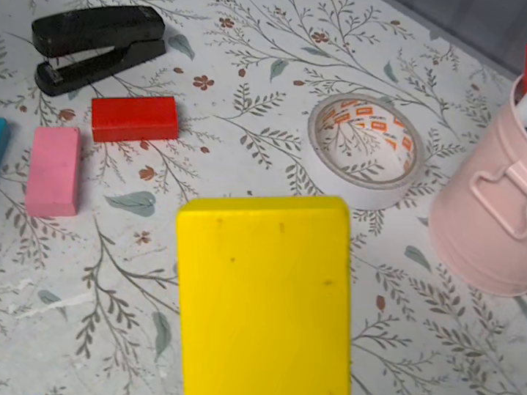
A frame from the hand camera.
Straight-line distance, the pink block at pixel (50, 196) to the pink cup at pixel (514, 215): 11.2 inches.
The scene depth at the pink block at pixel (50, 196) is 12.2 inches.
Width-wise, the tape roll comes in at 3.6 inches.
